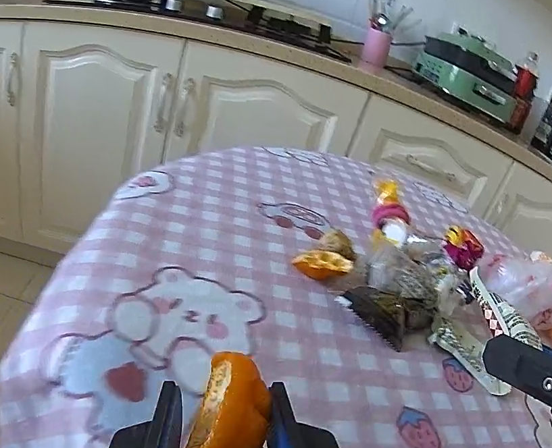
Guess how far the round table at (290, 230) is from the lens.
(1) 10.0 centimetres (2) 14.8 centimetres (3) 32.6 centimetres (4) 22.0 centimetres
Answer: 3
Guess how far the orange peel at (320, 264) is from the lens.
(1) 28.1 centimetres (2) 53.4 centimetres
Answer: 1
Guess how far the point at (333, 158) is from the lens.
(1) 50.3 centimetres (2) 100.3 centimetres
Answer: 1
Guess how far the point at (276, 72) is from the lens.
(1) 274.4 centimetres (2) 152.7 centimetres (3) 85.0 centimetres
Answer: 3
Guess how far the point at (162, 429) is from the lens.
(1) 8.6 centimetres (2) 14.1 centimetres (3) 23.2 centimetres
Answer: 1
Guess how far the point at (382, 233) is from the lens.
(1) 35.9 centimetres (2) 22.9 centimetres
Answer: 1
